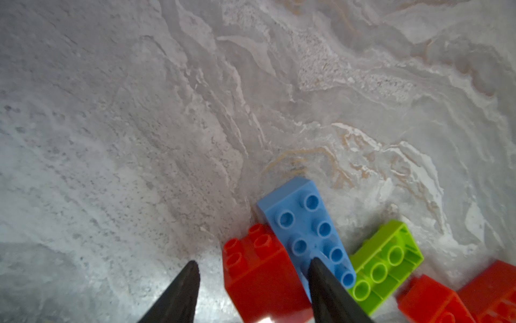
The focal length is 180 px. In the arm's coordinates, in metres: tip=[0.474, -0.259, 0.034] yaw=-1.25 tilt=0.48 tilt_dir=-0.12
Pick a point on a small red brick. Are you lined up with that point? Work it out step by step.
Small red brick: at (260, 276)
Going straight down, the gripper lands at: (250, 271)
Offset right in the picture ≈ 0.002 m
Offset up in the picture ≈ 0.006 m, ignoring height (the point only appears below the landing spot because of the viewpoint)
Picture right, in the arm's axes = (cos(yaw), sin(yaw)) = (cos(-1.25), sin(-1.25)) = (0.315, -0.949)
Picture up, in the arm's axes = (-sin(yaw), cos(yaw)) = (0.949, 0.315)
Move = offset right × picture right + offset up × picture up = 0.002 × (0.315, -0.949) + 0.006 × (0.949, 0.315) = (0.006, 0.000) m
Goal = tip + move = (0.474, -0.259) + (0.006, 0.000) = (0.480, -0.259) m
Length of the move = √(0.006² + 0.000²) = 0.006 m
Lined up (within 0.02 m)? 0.006 < 0.02, so yes
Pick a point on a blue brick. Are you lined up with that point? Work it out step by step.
Blue brick: at (301, 221)
Going straight down, the gripper lands at: (250, 271)
Offset right in the picture ≈ 0.028 m
Offset up in the picture ≈ 0.023 m
Picture right, in the arm's axes = (cos(yaw), sin(yaw)) = (cos(-1.25), sin(-1.25)) = (0.315, -0.949)
Picture up, in the arm's axes = (-sin(yaw), cos(yaw)) = (0.949, 0.315)
Move = offset right × picture right + offset up × picture up = 0.028 × (0.315, -0.949) + 0.023 × (0.949, 0.315) = (0.031, -0.019) m
Goal = tip + move = (0.474, -0.259) + (0.031, -0.019) = (0.505, -0.278) m
Length of the move = √(0.031² + (-0.019)²) = 0.036 m
Lined up (within 0.02 m)? 0.036 ≥ 0.02, so no
